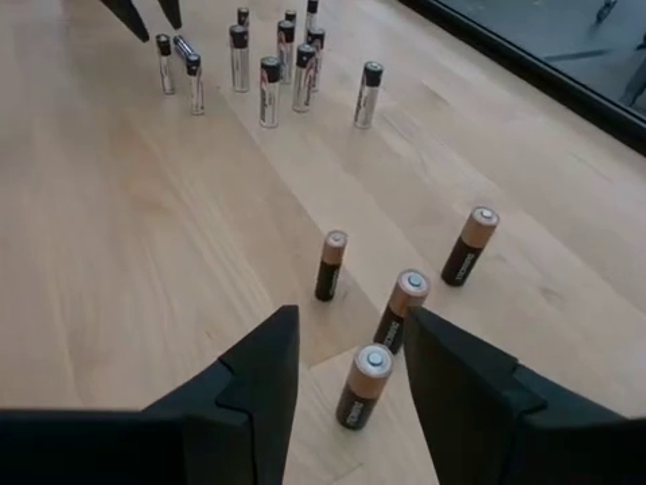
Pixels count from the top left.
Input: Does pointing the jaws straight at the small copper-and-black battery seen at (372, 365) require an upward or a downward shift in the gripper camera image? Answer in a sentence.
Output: Camera frame says down.
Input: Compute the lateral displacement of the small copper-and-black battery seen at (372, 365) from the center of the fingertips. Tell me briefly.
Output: 0.9 centimetres to the right.
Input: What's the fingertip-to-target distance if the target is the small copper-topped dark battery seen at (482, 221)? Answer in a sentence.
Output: It measures 12.1 centimetres.
